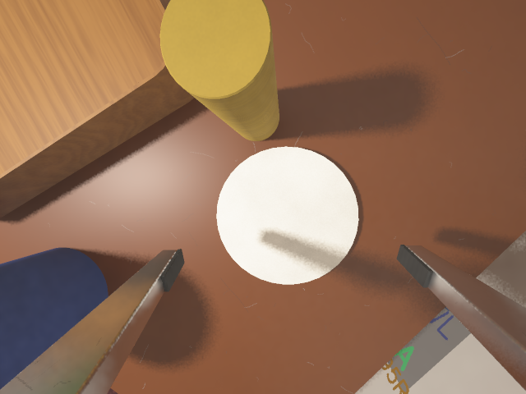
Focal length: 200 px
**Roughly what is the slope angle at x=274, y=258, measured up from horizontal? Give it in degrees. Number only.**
0

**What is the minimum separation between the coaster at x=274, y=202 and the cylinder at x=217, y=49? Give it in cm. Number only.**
0.6

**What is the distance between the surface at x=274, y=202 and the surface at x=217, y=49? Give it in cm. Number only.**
8.4

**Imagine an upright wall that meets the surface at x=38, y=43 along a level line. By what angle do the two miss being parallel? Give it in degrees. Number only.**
90

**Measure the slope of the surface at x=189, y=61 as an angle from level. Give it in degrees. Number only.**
0

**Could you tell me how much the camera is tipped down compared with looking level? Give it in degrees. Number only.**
80

